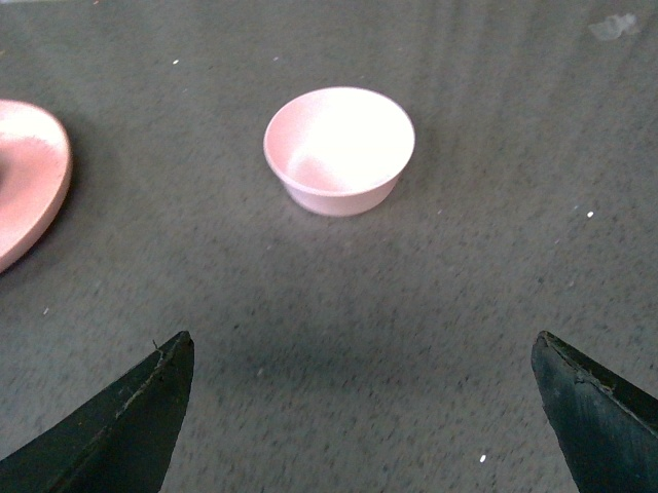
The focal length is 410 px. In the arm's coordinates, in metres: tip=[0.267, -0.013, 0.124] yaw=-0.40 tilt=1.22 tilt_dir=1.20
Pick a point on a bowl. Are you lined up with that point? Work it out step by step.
Bowl: at (339, 144)
Spot straight below the gripper: (358, 483)
Gap right in the picture ≈ -0.009 m
Gap up in the picture ≈ 0.272 m
Picture right, in the arm's axes = (cos(yaw), sin(yaw)) = (cos(-0.40), sin(-0.40)) = (0.921, -0.389)
Picture up, in the arm's axes = (-sin(yaw), cos(yaw)) = (0.389, 0.921)
Move = gap right × picture right + gap up × picture up = -0.009 × (0.921, -0.389) + 0.272 × (0.389, 0.921) = (0.098, 0.254) m
Target = tip + move = (0.267, -0.013) + (0.098, 0.254) = (0.365, 0.241) m
Distance to move = √(0.098² + 0.254²) = 0.272 m
Lined up (within 0.02 m)? 0.272 ≥ 0.02, so no
